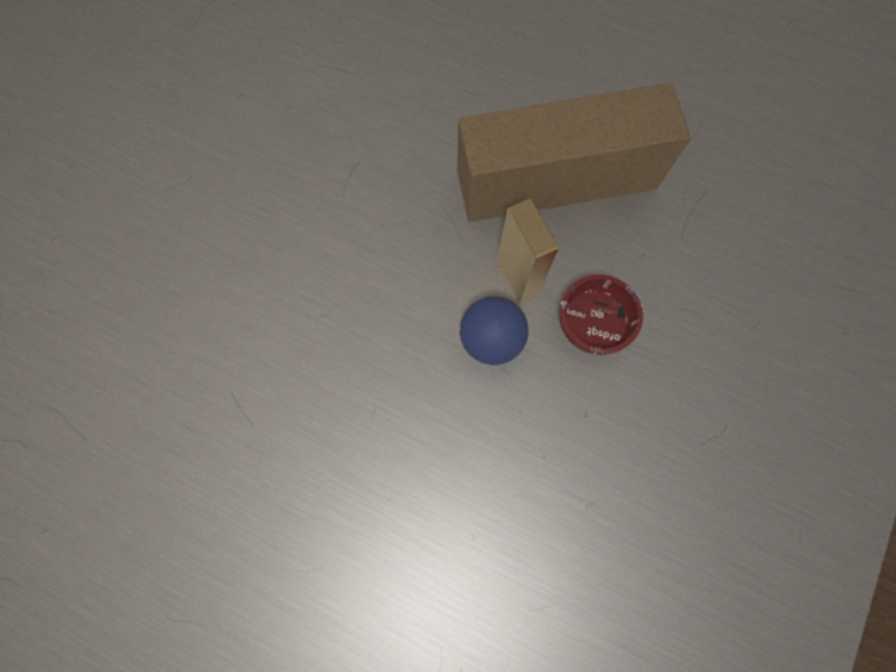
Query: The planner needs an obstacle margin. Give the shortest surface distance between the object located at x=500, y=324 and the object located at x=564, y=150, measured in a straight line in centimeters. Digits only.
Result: 6
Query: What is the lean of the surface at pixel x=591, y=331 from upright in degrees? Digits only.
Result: 90
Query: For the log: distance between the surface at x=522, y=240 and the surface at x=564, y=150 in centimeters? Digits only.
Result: 7
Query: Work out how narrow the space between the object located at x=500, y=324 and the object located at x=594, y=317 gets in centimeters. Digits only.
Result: 2
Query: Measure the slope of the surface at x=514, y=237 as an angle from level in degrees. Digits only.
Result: 90
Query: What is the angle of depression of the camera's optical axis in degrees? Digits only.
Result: 75
